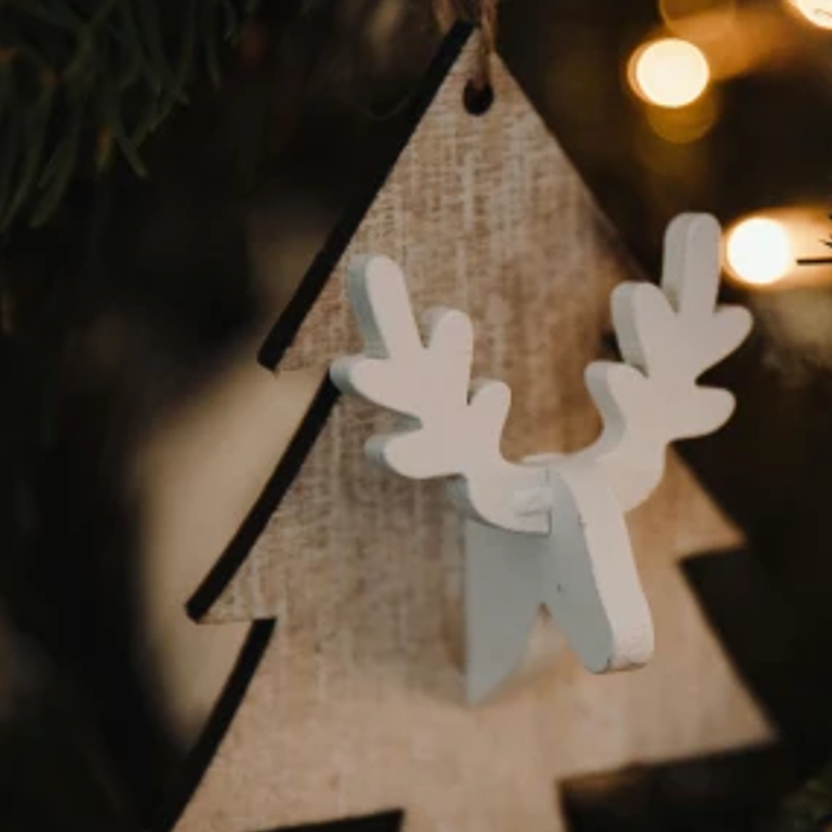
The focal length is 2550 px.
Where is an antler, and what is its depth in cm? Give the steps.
Location: (664, 360)
Edges: (620, 506), (710, 214)
Span in pixels = sqrt((710 - 620)^2 + (506 - 214)^2) = 306 px
Real span: about 3.5 cm
Depth = focal length * real span / span in pixels = 2550 * 3.5 / 306 = 29.2 cm
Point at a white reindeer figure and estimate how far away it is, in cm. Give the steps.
Location: (550, 494)
Edges: (480, 699), (684, 214)
Span in pixels = sqrt((684 - 480)^2 + (699 - 214)^2) = 526 px
Real span: about 5.8 cm
Depth = focal length * real span / span in pixels = 2550 * 5.8 / 526 = 28.1 cm
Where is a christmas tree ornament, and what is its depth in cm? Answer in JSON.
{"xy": [483, 547], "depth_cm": 29.4}
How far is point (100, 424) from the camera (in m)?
0.344
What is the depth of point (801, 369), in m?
0.345
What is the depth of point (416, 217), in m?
0.284
